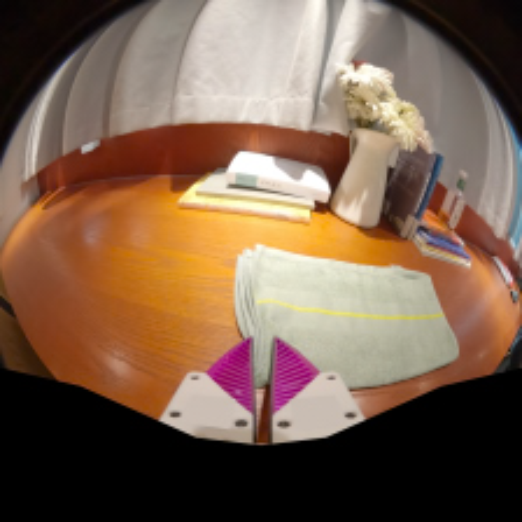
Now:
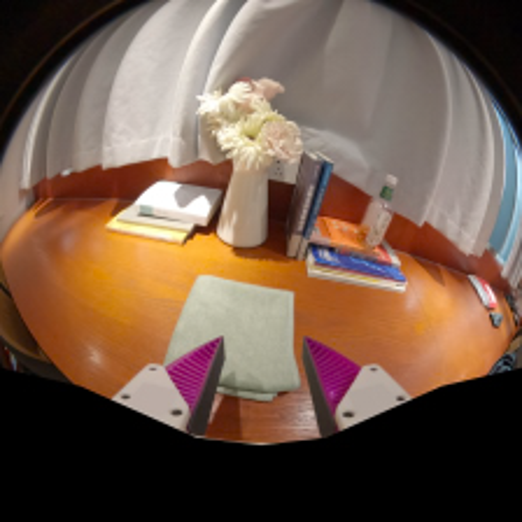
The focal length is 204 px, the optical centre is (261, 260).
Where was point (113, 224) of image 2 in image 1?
[190, 199]
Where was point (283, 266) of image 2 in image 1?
[403, 247]
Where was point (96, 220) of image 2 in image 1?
[149, 197]
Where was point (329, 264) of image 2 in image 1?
[433, 244]
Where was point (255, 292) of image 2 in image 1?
[408, 271]
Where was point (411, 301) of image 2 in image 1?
[475, 276]
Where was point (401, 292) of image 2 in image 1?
[469, 268]
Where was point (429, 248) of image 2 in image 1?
[471, 232]
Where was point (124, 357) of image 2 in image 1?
hidden
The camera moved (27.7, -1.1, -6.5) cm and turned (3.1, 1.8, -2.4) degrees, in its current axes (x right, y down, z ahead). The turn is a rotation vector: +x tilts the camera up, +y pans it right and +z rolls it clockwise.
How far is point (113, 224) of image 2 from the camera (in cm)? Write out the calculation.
Same point in image 1: (190, 199)
Lens distortion: too large to triangulate
Depth ~ 47.6 cm
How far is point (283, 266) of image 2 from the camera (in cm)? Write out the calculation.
Same point in image 1: (403, 247)
Lens distortion: too large to triangulate
Depth ~ 46.9 cm
